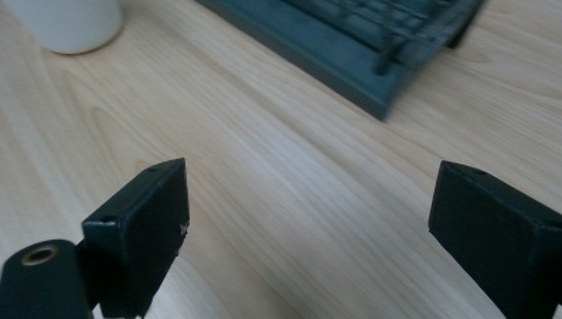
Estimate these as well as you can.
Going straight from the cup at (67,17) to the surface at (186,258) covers 185mm.
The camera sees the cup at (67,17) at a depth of 208mm.
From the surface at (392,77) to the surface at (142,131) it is 157mm.
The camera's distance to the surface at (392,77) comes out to 184mm.
